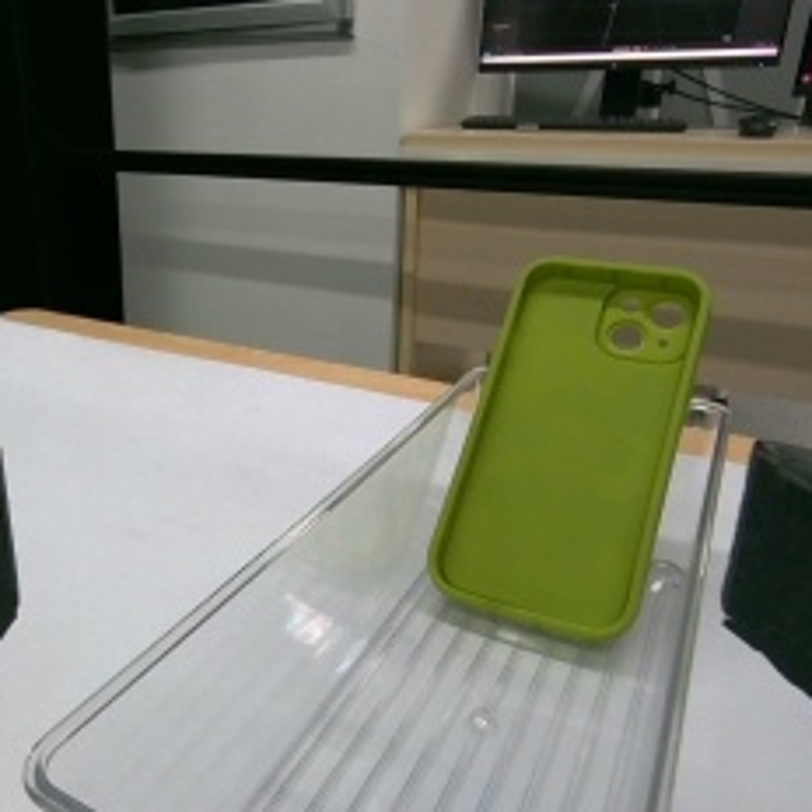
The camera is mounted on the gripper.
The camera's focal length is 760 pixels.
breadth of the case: 0.074 metres
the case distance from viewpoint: 0.293 metres
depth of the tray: 0.234 metres
